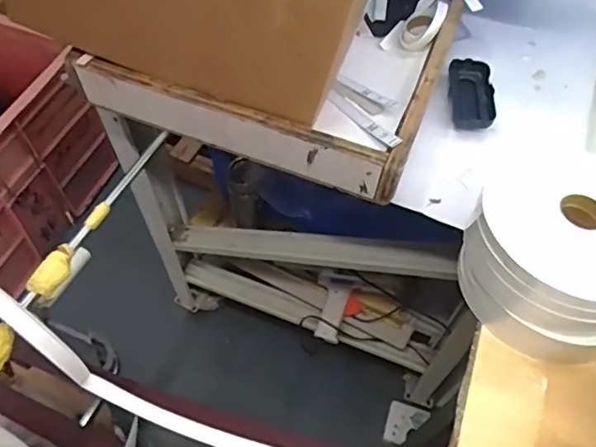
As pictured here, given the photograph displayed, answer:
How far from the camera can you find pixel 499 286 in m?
0.493

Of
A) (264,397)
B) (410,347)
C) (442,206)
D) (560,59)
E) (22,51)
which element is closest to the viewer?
(442,206)

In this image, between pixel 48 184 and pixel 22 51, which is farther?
pixel 22 51

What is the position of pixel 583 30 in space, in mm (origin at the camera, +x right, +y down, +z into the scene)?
(412, -278, 785)

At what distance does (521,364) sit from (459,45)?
1.414ft

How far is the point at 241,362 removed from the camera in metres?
1.337

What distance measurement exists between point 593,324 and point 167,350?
111.5 cm

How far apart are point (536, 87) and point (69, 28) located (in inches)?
30.94

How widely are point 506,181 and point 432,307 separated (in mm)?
590

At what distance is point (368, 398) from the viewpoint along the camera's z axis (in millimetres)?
1268

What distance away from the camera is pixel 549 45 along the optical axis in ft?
2.480

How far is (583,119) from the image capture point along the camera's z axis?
0.685 m

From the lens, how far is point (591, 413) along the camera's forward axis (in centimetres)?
47.5

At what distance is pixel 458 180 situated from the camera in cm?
62.4

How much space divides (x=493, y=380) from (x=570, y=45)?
0.523 m

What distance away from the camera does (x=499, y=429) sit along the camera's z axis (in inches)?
18.38

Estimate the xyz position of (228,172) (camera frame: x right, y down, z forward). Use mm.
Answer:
(-131, -95, 1022)

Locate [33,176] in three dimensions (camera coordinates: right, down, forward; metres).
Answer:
(-0.619, -0.109, 1.272)

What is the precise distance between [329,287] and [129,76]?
62.3 centimetres

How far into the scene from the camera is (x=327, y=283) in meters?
1.097

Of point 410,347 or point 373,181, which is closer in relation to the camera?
point 373,181

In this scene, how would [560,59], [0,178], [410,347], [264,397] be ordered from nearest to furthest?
1. [560,59]
2. [410,347]
3. [0,178]
4. [264,397]

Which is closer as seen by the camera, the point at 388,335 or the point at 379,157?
the point at 379,157
